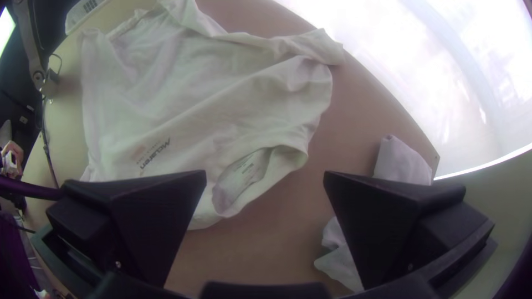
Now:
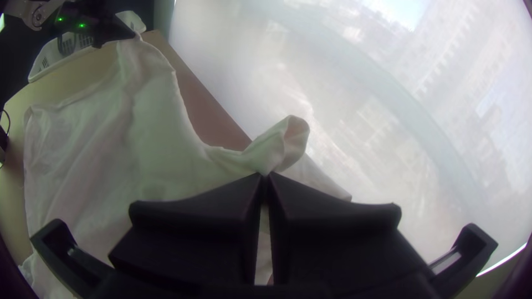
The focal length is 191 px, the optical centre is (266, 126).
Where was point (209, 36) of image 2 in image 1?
out of view
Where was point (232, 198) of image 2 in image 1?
on the gripper
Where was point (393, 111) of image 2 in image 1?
out of view
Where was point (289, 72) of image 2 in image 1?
out of view
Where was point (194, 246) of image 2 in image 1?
on the gripper
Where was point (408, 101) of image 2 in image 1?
out of view
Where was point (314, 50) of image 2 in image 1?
out of view
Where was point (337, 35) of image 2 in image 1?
out of view
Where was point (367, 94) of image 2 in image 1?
out of view
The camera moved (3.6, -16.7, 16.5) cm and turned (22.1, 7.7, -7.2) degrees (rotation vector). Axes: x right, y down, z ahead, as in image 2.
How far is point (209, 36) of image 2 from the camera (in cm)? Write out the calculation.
In image 1: out of view, so can't triangulate
Depth ≈ 70.3 cm
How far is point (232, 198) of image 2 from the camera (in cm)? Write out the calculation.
In image 1: it moves with the camera, so can't triangulate
Depth ≈ 6.1 cm
